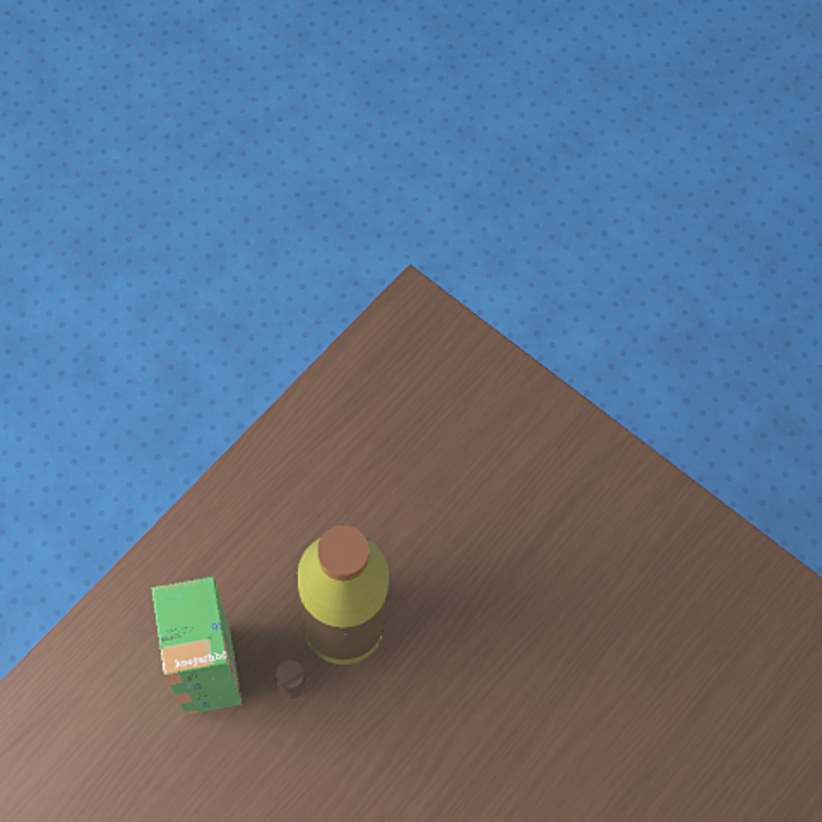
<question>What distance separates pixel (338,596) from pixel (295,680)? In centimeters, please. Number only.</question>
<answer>11.3</answer>
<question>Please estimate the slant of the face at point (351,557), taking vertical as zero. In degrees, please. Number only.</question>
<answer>90</answer>
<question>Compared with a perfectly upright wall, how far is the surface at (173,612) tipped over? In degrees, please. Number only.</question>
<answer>90</answer>
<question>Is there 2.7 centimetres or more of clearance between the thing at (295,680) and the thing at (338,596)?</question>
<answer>No</answer>
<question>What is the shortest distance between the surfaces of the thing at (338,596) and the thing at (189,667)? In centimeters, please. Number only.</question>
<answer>5.0</answer>
